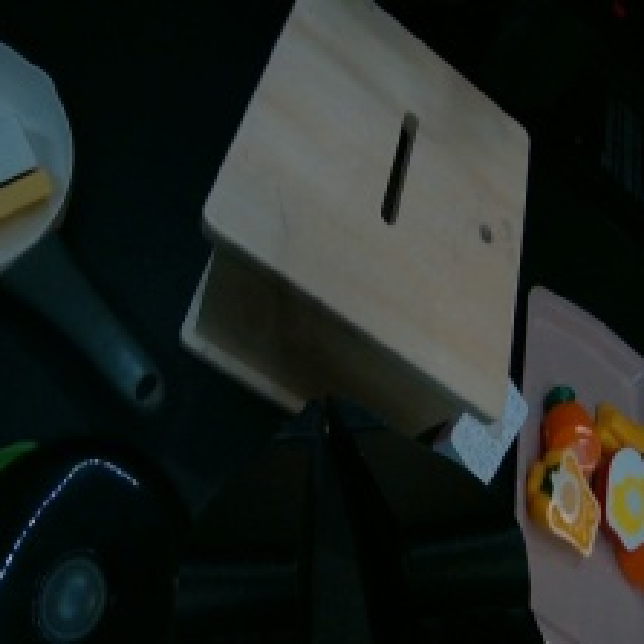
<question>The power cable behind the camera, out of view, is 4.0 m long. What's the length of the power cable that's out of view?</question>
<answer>4.0 m</answer>
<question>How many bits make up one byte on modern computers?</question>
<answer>Eight bits</answer>
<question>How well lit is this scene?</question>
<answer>It's quite dim, with much of the background nearly black.</answer>
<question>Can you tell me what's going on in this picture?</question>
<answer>A gripper points at a wooden box-like object with a slot in its top, with a pan-like dish on the left and a tray of colourful toy food on the right, all on a dark surface.</answer>
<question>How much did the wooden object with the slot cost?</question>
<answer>Can't tell from the photo.</answer>
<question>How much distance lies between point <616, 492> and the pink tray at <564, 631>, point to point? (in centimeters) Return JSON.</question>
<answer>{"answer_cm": 9.1}</answer>
